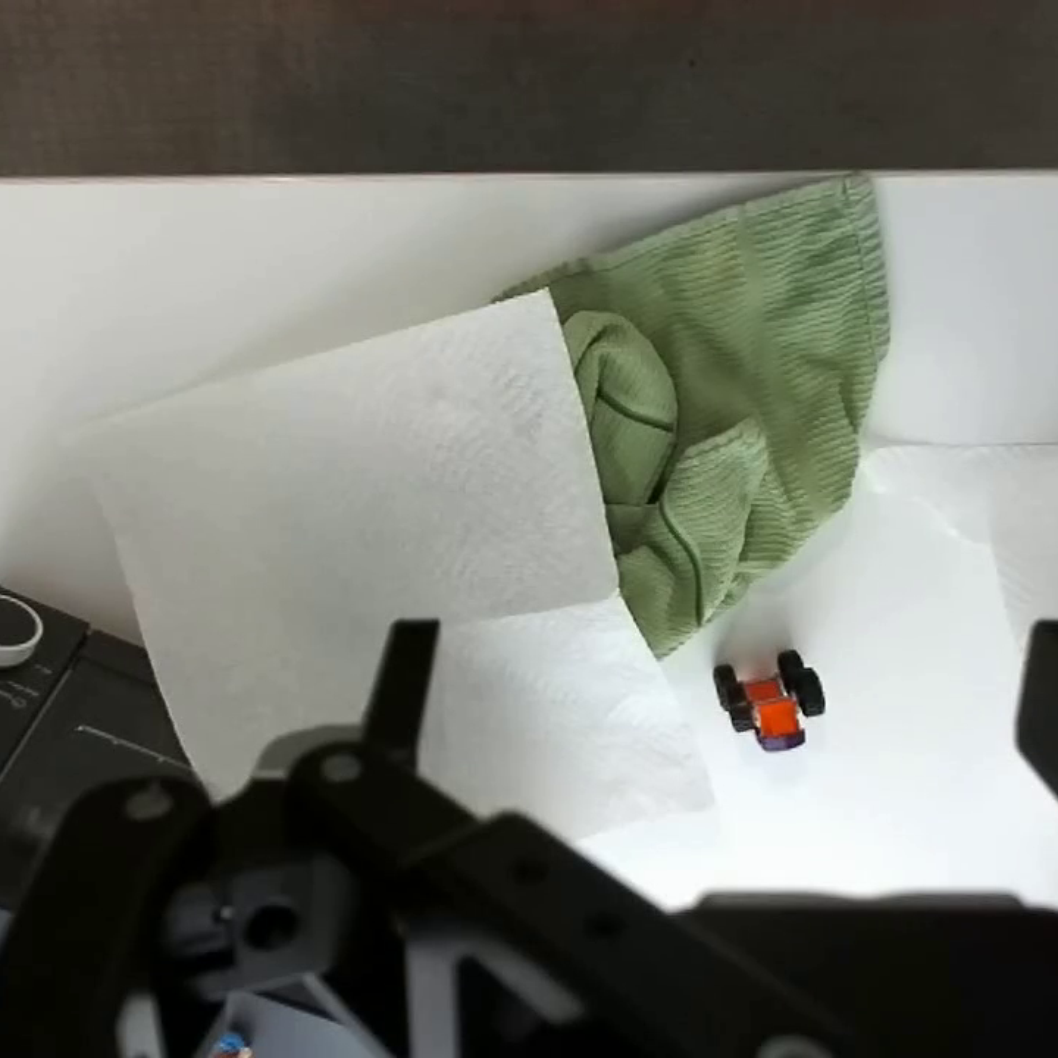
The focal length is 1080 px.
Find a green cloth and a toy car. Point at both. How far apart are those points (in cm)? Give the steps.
Green cloth: pixel (725, 318), depth ≈ 56.1 cm
Toy car: pixel (764, 703), depth ≈ 58.6 cm
Gap in the image plane ≈ 20.6 cm
Depth gap = 58.6 - 56.1 = 2.5 cm
Distance = sqrt(gap in the image plane^2 + depth gap^2) = sqrt(20.6^2 + 2.5^2) = 20.8 cm
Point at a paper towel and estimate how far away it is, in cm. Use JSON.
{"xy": [438, 428], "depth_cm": 55.0}
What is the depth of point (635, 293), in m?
0.554
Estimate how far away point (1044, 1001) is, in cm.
8.5
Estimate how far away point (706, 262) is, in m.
0.550
